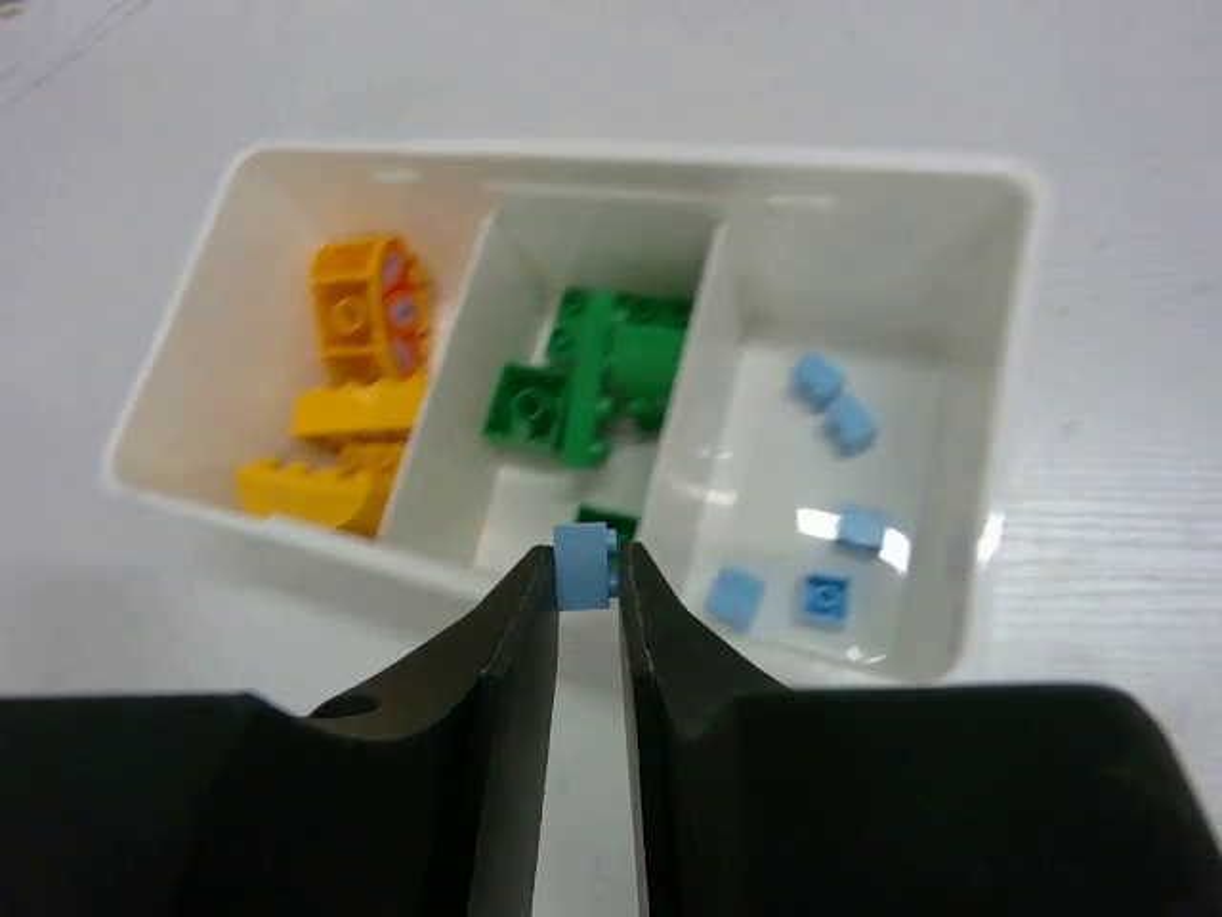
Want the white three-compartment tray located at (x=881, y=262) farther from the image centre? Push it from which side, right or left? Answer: left
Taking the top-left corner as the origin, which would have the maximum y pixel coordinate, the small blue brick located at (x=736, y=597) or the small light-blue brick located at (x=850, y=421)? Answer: the small blue brick
